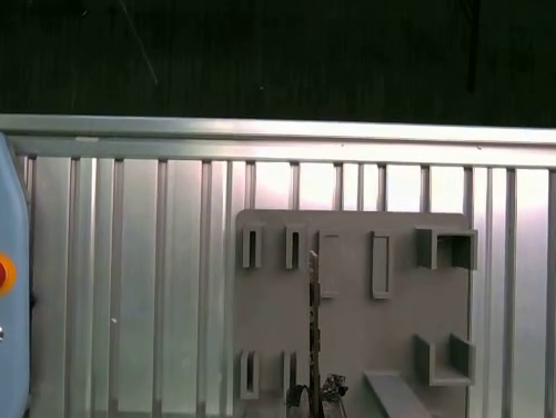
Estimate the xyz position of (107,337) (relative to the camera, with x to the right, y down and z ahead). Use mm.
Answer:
(-153, 115, 392)

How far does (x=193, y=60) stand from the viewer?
1.201m

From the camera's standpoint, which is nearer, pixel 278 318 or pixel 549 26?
pixel 278 318

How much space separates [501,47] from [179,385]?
4.066 ft

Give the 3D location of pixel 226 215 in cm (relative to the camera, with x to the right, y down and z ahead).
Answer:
(-4.5, 0.6, 39.6)

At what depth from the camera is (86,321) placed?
392 millimetres

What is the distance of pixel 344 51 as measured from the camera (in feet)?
3.948

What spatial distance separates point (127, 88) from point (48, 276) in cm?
91.6

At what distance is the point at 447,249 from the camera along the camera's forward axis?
389 mm

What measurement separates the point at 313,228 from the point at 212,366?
15.3 centimetres

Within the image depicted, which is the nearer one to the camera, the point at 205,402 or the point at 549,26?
the point at 205,402

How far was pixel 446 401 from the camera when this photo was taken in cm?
38.5

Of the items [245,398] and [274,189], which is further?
[274,189]

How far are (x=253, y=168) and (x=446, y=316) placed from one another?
0.713 feet

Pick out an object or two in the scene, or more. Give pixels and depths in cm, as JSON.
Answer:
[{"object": "grey holder plate", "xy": [353, 337], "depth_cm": 38.5}, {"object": "ribbed bench", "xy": [154, 282], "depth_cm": 39.3}]

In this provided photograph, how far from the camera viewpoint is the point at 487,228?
39.6cm

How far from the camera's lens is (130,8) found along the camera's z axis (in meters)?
1.203

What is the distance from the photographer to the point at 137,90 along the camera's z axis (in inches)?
47.24
